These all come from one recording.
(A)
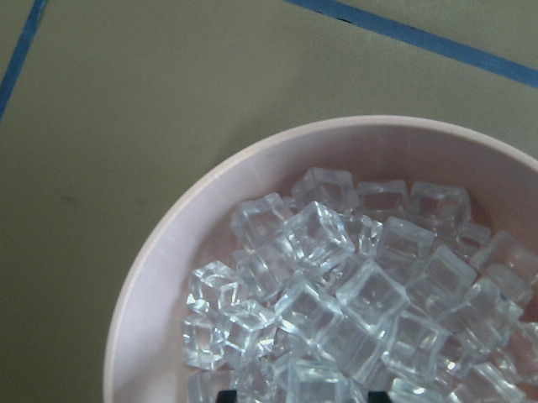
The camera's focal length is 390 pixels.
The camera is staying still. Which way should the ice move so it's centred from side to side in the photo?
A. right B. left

B

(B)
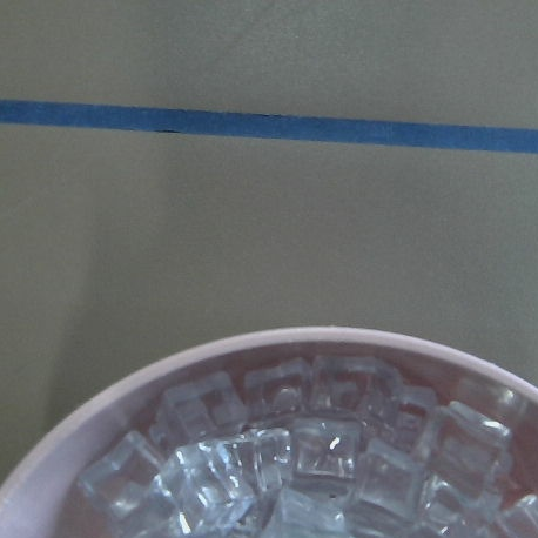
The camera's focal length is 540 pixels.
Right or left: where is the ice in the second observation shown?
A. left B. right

A

